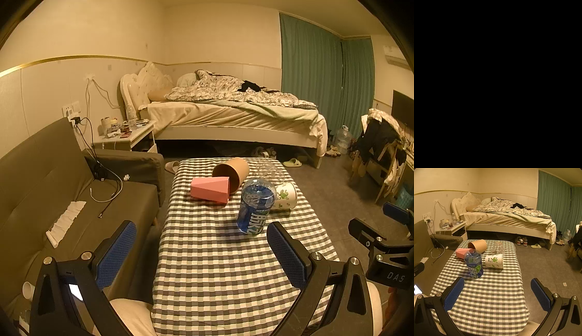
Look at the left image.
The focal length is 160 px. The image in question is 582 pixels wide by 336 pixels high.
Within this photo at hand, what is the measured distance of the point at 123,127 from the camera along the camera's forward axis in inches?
44.89

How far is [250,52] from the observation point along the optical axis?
2.101 m

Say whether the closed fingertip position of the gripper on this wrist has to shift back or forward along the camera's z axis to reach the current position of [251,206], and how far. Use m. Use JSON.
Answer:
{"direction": "forward", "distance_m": 0.153}

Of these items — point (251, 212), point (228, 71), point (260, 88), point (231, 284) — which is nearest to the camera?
point (231, 284)

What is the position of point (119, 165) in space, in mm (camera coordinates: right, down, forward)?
(-483, -64, 846)

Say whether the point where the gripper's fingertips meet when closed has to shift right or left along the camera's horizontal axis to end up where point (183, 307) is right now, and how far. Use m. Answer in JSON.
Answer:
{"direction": "left", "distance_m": 0.028}

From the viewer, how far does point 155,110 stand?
141.9cm

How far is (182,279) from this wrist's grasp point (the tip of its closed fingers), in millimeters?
194

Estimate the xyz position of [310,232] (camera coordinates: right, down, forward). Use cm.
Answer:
(27.0, 13.6, 30.7)

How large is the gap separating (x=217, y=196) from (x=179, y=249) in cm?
15.8

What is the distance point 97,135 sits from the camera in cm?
109.2

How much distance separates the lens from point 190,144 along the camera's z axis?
1.895m

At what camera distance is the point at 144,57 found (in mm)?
1589

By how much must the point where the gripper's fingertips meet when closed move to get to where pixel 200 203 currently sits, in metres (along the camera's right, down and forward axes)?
(-0.003, 0.035, 0.284)

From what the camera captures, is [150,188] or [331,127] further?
[331,127]

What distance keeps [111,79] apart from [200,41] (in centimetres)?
196.7

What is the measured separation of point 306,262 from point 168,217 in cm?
34.5

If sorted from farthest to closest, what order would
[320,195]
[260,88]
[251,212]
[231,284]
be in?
[260,88] → [320,195] → [251,212] → [231,284]

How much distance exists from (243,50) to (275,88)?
3.097 feet

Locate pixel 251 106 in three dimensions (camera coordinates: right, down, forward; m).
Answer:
(0.463, -0.649, 1.308)

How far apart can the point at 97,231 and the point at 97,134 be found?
2.935ft

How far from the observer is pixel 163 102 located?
4.882 ft

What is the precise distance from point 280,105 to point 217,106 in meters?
0.622

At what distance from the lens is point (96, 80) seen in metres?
0.915

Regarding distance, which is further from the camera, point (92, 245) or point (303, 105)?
point (303, 105)

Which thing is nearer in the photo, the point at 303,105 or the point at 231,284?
the point at 231,284

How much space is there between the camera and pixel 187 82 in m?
1.717
